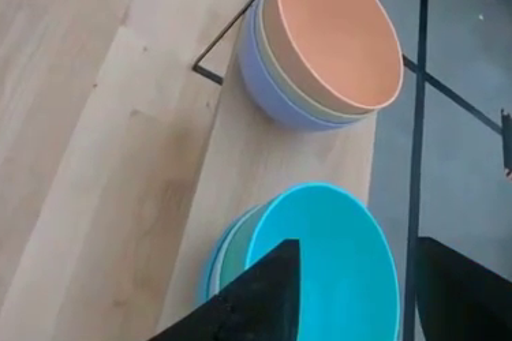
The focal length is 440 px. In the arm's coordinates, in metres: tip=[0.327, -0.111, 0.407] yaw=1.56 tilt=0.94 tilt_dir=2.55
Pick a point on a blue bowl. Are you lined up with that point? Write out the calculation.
Blue bowl: at (351, 307)
Where the gripper would land if lowered vertically: (63, 330)
Offset right in the image: about 0.188 m
Offset up in the image: about 0.018 m
Image right, in the arm's axes = (cos(yaw), sin(yaw)) = (cos(1.56), sin(1.56)) = (0.011, 1.000)
Image up, in the arm's axes = (-sin(yaw), cos(yaw)) = (-1.000, 0.011)
Move = offset right * image right + offset up * image up = 0.188 * (0.011, 1.000) + 0.018 * (-1.000, 0.011) = (-0.016, 0.188) m
Target = tip + move = (0.327, -0.111) + (-0.016, 0.188) = (0.311, 0.077) m
Length of the move = sqrt((-0.016)^2 + 0.188^2) = 0.189 m
Lined up (within 0.02 m)? 0.189 >= 0.02, so no
